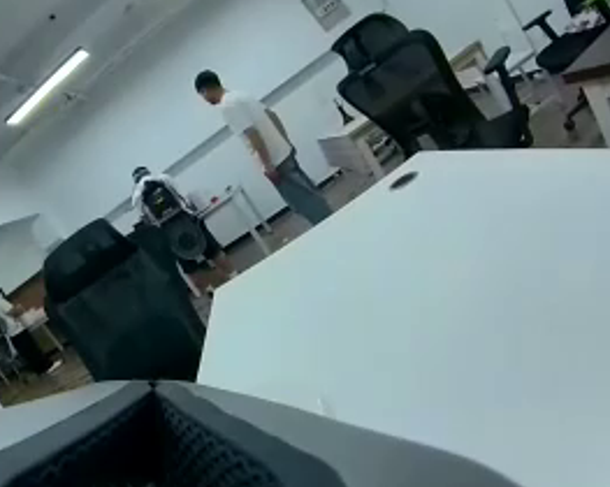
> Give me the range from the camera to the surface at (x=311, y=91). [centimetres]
444.2
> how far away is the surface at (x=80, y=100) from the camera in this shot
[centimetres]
391.1
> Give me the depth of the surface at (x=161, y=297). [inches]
40.6
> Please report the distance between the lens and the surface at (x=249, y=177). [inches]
180.8
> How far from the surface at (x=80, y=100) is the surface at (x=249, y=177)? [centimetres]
265.1
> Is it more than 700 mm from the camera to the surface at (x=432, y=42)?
yep
